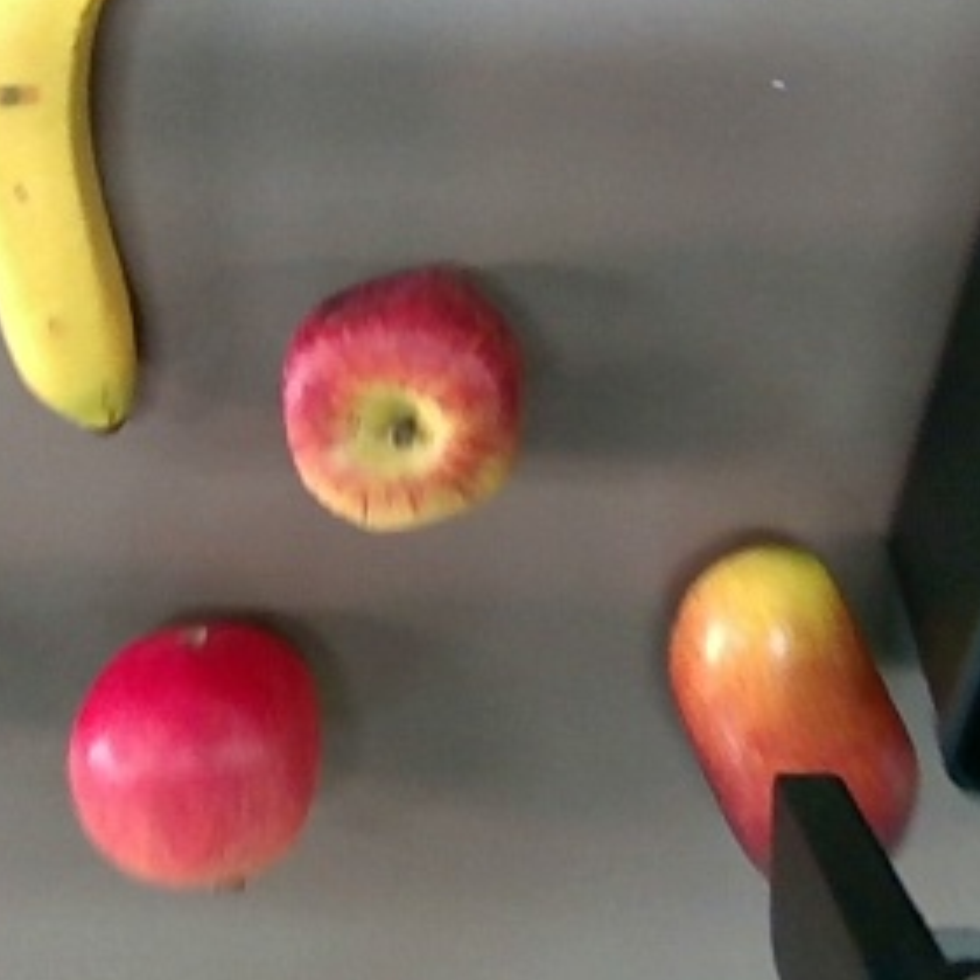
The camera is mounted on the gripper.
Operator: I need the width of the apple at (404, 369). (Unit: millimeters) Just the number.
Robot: 64
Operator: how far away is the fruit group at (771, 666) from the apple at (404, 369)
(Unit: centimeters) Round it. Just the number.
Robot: 14
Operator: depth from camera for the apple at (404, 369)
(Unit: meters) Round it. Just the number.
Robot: 0.36
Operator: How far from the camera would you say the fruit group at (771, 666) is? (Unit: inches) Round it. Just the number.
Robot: 15
